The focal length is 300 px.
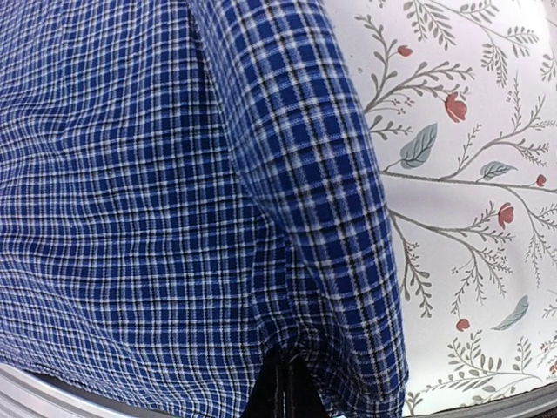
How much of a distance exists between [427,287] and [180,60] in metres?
0.137

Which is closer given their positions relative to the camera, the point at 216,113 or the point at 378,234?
the point at 378,234

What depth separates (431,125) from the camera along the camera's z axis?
0.354 feet

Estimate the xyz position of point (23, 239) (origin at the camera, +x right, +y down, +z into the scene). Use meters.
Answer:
(-0.124, 0.015, 0.105)

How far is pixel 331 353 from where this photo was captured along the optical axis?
95mm

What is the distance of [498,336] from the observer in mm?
120

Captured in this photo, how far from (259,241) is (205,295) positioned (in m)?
0.031

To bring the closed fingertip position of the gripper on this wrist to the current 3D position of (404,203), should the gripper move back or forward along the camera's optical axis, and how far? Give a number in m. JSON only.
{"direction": "forward", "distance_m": 0.018}

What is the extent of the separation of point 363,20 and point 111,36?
0.351 ft

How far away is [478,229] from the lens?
0.371ft

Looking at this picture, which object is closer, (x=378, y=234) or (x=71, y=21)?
(x=378, y=234)

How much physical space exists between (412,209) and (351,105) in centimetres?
6.0

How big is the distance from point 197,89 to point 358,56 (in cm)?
6.3

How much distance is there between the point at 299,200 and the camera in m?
0.074

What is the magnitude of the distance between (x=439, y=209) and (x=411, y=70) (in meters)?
0.059

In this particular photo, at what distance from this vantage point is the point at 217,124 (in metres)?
0.103

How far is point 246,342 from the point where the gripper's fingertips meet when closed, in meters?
0.022

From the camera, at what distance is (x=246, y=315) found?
0.110 m

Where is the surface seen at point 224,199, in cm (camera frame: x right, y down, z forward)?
(-2.0, -0.3, 10.7)

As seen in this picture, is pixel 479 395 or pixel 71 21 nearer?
pixel 71 21

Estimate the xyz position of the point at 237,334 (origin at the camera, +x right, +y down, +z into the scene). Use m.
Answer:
(-0.017, 0.051, 0.110)

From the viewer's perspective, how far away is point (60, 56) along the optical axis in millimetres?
99

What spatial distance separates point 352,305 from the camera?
7.3cm

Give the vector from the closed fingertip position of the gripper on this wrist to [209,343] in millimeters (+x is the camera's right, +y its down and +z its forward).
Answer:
(-30, 3, 17)

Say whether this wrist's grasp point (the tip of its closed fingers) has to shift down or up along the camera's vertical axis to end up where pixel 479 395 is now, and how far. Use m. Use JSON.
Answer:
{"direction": "down", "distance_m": 0.061}

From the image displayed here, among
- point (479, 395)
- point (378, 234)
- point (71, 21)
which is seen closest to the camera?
point (378, 234)

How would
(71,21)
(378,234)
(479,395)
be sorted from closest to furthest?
(378,234), (71,21), (479,395)
